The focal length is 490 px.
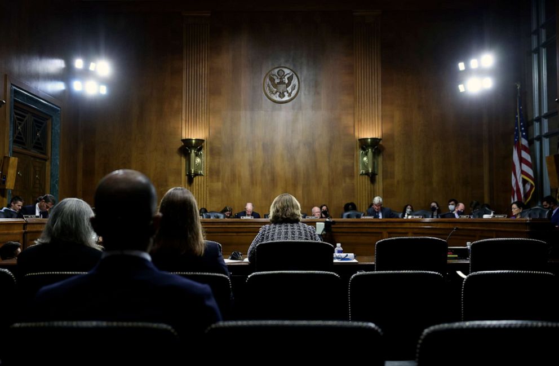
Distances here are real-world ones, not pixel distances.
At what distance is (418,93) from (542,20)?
9.22 feet

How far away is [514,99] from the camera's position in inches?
418

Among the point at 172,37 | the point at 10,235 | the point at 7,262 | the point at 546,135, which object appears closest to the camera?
the point at 7,262

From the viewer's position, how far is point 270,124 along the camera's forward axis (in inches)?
442

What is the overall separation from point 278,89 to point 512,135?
527 centimetres

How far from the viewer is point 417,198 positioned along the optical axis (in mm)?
11047

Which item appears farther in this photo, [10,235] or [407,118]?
[407,118]

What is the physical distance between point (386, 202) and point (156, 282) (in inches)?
398

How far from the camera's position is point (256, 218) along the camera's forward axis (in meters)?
8.55

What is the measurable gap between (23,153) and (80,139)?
2.12 m

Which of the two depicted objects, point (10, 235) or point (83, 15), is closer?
point (10, 235)

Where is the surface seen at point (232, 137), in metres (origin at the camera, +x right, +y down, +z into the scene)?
(-1.09, -1.04, 11.22)

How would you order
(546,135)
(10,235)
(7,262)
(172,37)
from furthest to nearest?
(172,37) > (546,135) > (10,235) > (7,262)

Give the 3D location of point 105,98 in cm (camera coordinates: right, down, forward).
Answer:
(-403, -195, 1129)

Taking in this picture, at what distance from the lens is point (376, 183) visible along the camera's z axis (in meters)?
11.0

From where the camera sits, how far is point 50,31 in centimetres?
987

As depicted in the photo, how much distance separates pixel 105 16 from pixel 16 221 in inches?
294

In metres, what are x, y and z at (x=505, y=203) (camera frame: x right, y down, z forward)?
(4.98, 0.45, 10.73)

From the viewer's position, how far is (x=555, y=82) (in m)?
9.43

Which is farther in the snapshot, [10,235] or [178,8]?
[178,8]

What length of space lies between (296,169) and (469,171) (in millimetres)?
3932

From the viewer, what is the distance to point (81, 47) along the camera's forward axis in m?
11.2

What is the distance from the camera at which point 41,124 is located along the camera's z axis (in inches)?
387
